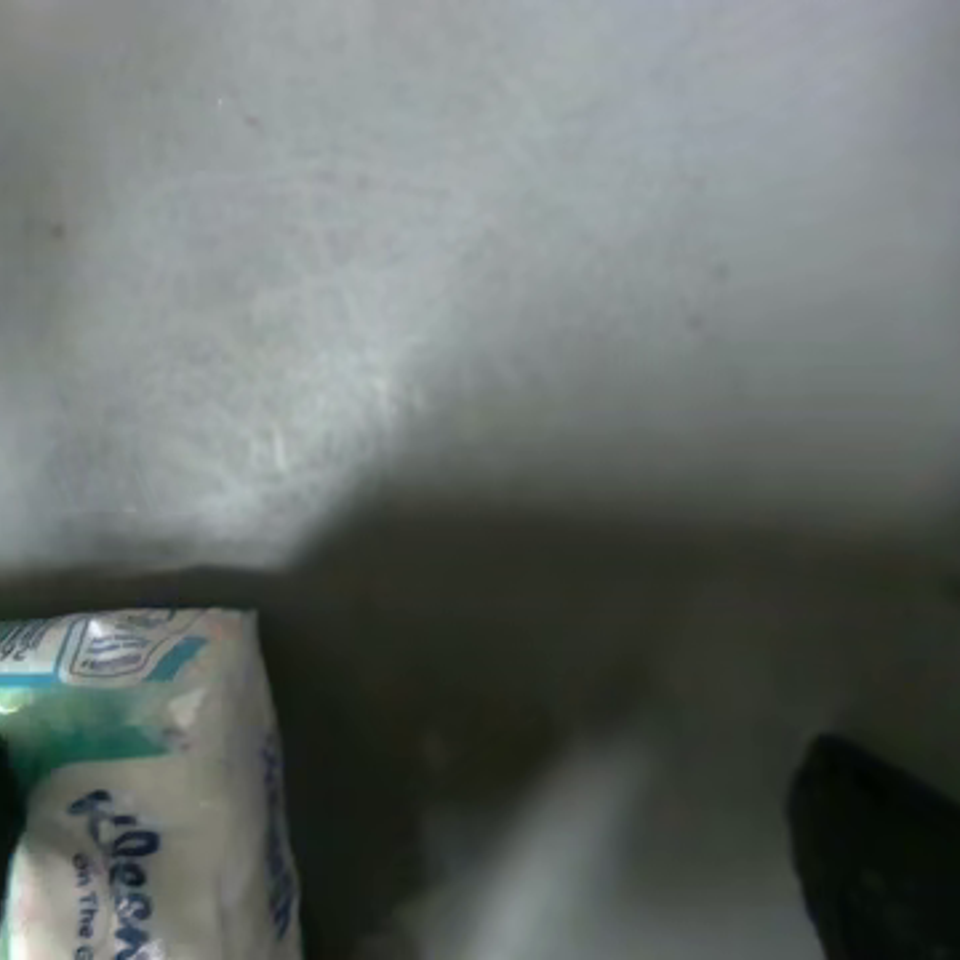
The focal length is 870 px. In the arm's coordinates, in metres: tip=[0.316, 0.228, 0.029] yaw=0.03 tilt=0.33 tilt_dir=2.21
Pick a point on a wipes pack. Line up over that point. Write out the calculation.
Wipes pack: pixel (121, 702)
Spot straight below the gripper: (404, 751)
Offset right in the picture ≈ -0.026 m
Offset up in the picture ≈ 0.013 m
Picture right, in the arm's axes = (cos(yaw), sin(yaw)) = (cos(0.03), sin(0.03)) = (1.000, 0.030)
Picture up, in the arm's axes = (-sin(yaw), cos(yaw)) = (-0.030, 1.000)
Move = offset right · picture right + offset up · picture up = -0.026 · (1.000, 0.030) + 0.013 · (-0.030, 1.000) = (-0.026, 0.012) m
New position = tip + move = (0.316, 0.228) + (-0.026, 0.012) = (0.290, 0.240) m
Distance to move = √((-0.026)² + 0.012²) = 0.029 m
Lined up already (within 0.02 m)? 0.029 ≥ 0.02, so no
